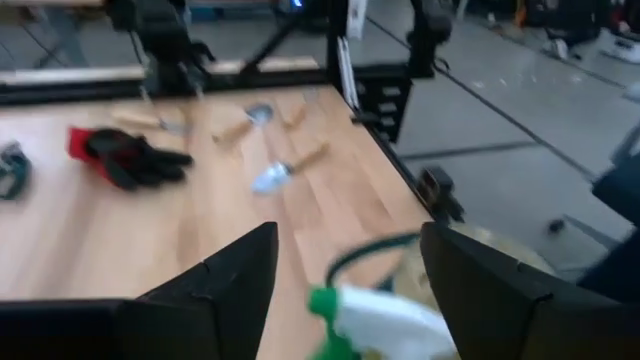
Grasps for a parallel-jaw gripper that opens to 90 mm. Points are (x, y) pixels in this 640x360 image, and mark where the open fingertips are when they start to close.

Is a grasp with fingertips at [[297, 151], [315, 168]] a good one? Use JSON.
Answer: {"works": true}

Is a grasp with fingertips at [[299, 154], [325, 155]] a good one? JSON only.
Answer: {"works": true}

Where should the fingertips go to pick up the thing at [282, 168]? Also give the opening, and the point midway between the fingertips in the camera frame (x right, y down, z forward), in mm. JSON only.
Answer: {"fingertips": [[293, 153], [312, 170]], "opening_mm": 55, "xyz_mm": [-33, -35, 535]}

